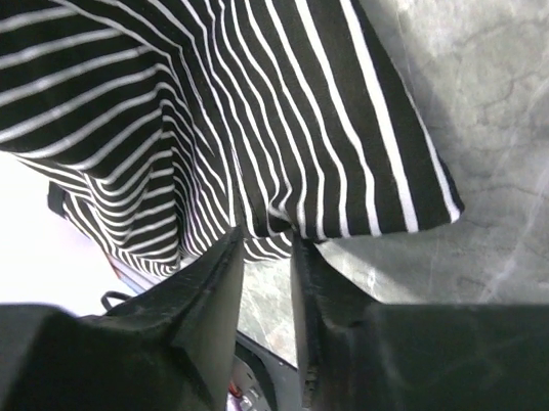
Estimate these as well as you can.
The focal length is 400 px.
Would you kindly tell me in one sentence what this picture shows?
It shows a dark gripper close to the edge of a folded black and white striped fabric on a grey surface.
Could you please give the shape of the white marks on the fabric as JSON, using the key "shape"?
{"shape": "long, narrow stripes"}
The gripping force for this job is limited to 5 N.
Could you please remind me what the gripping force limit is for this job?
5 N
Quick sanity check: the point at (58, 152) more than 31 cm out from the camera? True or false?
false
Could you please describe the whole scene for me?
A black cloth with white stripes lies in folds across a grey, crackled-looking surface, with a very bright white area on the left. Two dark gripper fingers reach in from the bottom of the picture, with their tips close to the fabric's edge. Some dark items are partly visible near the bottom and left.
